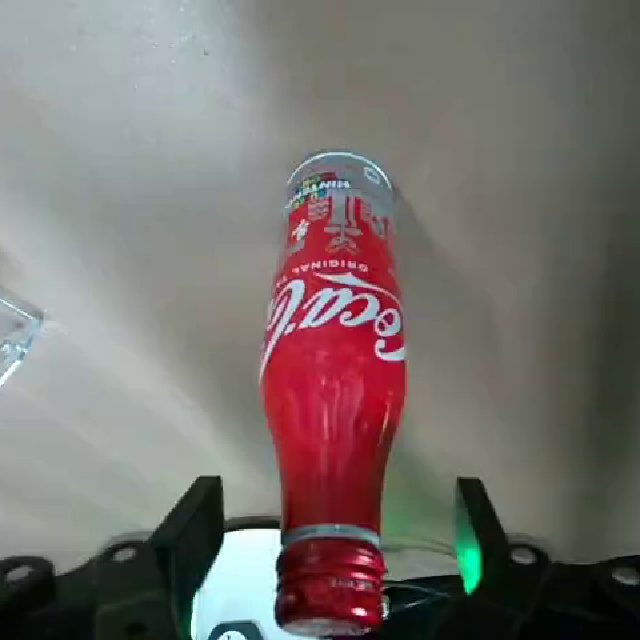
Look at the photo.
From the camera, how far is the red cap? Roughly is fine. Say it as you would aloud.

thirteen centimetres

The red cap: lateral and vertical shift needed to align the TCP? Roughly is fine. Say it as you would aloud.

left by zero centimetres, down by one centimetre

